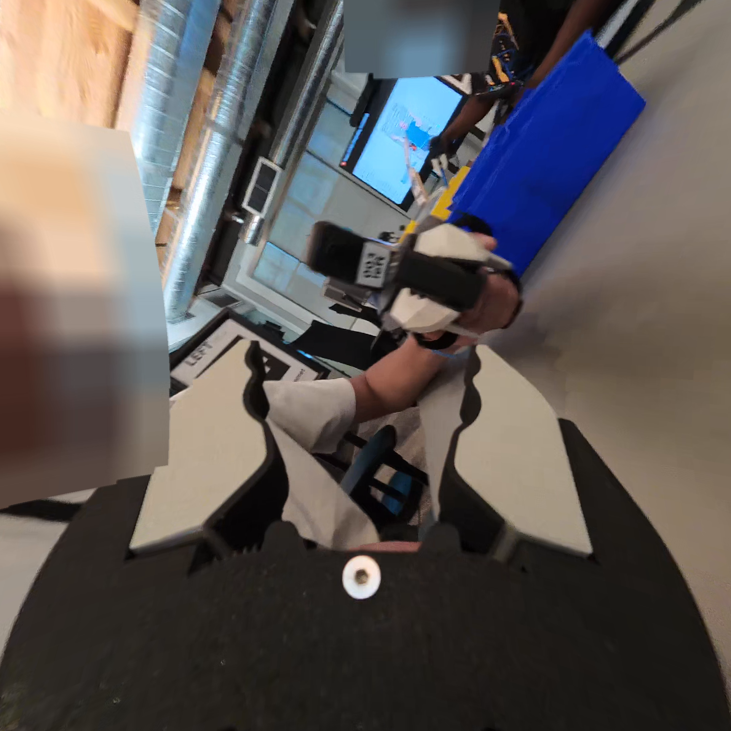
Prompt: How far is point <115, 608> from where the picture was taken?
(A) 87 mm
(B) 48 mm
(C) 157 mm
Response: B

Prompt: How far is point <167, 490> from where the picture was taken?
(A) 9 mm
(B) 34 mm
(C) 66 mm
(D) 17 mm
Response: C

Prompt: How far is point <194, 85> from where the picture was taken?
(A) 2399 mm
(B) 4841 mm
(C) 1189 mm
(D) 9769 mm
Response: A

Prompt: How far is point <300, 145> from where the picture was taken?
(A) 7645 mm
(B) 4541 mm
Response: B

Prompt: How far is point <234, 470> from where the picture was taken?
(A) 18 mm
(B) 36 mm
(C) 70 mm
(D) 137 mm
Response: C

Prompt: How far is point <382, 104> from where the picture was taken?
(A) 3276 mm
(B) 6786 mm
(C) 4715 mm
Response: A

